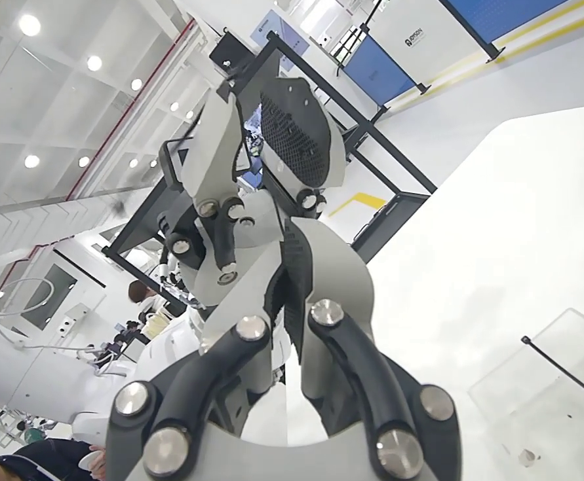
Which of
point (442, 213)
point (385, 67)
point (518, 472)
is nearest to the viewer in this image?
point (518, 472)

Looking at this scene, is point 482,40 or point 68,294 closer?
point 482,40

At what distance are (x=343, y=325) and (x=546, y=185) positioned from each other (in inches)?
15.68

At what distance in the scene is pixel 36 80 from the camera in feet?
9.63

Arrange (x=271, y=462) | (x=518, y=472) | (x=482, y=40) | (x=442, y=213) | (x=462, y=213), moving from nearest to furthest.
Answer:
1. (x=271, y=462)
2. (x=518, y=472)
3. (x=462, y=213)
4. (x=442, y=213)
5. (x=482, y=40)

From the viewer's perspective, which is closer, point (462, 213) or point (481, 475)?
point (481, 475)

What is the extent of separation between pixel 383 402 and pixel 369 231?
1221 mm

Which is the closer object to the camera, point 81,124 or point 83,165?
point 81,124

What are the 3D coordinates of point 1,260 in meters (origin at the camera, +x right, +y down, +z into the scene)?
(-3.551, 0.266, 3.803)

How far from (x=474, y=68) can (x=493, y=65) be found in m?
0.38

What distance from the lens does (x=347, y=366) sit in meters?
0.08

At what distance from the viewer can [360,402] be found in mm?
70

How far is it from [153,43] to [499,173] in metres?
4.74

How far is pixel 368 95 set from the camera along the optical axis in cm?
438.5

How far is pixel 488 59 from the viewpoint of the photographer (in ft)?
9.34

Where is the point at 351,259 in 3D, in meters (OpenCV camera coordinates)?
(0.018, 0.007, 0.101)

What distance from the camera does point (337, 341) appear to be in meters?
0.08

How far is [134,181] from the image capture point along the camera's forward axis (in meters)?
5.41

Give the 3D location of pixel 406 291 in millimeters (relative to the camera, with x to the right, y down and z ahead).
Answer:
(160, 75, 451)

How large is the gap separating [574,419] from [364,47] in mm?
4594

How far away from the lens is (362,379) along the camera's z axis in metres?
0.07

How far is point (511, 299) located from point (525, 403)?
99 mm

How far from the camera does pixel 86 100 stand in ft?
12.11
